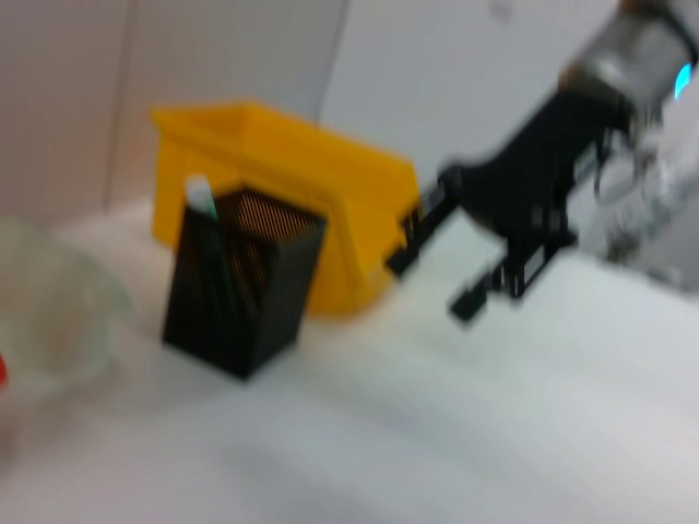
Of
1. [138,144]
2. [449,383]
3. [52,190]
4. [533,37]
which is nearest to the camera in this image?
[449,383]

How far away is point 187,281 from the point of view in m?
0.441

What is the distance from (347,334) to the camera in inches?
20.70

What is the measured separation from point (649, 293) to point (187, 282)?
0.559 m

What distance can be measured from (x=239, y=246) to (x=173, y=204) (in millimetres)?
181

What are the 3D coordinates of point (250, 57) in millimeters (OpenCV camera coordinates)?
(-103, -235, 754)

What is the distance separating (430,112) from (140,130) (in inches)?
16.00

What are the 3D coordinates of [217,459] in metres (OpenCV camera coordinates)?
(-0.069, 0.108, 0.370)

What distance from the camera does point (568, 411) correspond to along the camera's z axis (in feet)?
1.676

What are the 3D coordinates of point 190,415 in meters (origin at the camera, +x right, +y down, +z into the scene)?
(-0.090, 0.089, 0.396)

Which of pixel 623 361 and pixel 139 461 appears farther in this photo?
pixel 623 361

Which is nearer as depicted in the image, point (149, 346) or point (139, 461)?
point (139, 461)

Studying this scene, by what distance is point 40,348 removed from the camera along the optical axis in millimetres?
410

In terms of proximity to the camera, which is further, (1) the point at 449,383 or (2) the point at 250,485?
(1) the point at 449,383

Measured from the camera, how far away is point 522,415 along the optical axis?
49.1 cm

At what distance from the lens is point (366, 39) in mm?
880

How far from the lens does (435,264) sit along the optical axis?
69.3 cm

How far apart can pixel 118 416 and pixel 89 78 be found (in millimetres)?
301

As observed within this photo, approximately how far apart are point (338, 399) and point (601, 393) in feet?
0.769

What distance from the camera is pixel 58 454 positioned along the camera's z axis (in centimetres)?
34.6

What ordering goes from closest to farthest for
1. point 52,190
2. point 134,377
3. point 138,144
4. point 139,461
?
1. point 139,461
2. point 134,377
3. point 52,190
4. point 138,144

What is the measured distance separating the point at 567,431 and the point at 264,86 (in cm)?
53.5

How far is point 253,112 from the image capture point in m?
0.676
